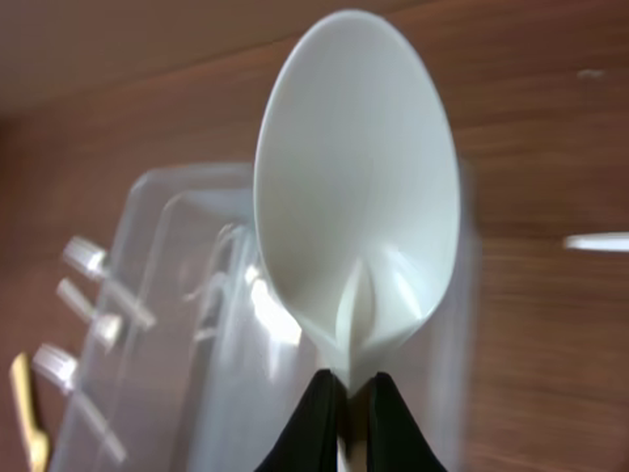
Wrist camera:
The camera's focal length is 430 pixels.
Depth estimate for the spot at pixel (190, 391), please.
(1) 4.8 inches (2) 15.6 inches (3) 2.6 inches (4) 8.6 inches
2
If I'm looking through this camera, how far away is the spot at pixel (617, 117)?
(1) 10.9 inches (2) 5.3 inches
1
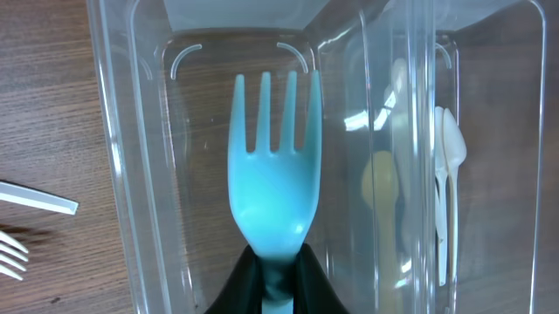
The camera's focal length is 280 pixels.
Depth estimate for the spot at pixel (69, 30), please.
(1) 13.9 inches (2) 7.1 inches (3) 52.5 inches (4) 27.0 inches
2
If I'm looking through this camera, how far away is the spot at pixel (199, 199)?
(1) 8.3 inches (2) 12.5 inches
1
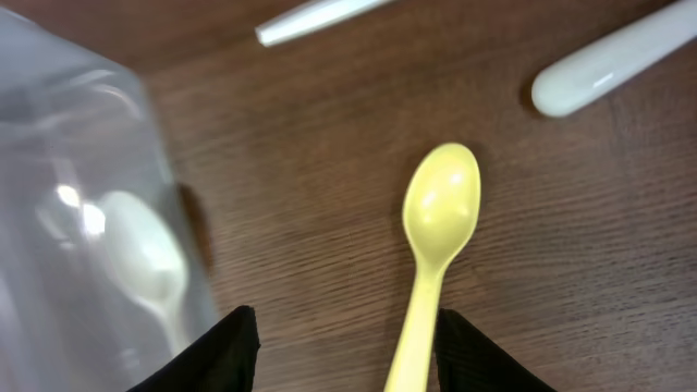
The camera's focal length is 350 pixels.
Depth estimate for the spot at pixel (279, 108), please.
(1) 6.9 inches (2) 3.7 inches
1
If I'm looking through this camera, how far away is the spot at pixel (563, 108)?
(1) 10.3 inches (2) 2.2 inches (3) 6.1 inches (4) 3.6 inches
3
